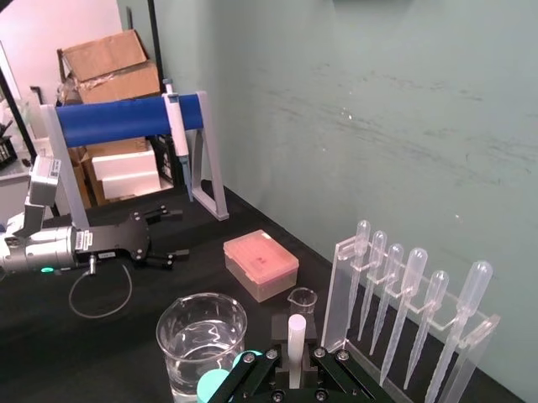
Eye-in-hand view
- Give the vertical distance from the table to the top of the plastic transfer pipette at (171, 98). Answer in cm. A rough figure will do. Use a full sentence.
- Measured up from the table, the highest point of the plastic transfer pipette at (171, 98) is at 30 cm.
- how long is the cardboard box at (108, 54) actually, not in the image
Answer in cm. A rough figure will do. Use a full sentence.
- The real-world length of the cardboard box at (108, 54) comes to approximately 36 cm.
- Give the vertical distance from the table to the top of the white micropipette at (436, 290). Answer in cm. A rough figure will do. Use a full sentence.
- Measured up from the table, the highest point of the white micropipette at (436, 290) is at 22 cm.
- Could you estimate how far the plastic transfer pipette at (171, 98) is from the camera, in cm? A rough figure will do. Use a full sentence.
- In camera coordinates, the plastic transfer pipette at (171, 98) has a depth of 63 cm.
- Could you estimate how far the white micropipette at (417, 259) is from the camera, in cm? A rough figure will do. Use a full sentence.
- The white micropipette at (417, 259) sits 29 cm from the camera.
